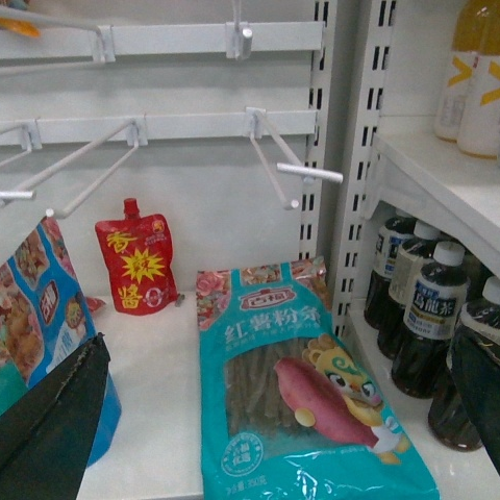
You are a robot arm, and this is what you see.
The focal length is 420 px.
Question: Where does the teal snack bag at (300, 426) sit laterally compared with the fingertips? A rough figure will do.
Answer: right 5 centimetres

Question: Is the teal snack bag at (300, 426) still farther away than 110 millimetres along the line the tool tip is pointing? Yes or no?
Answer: yes

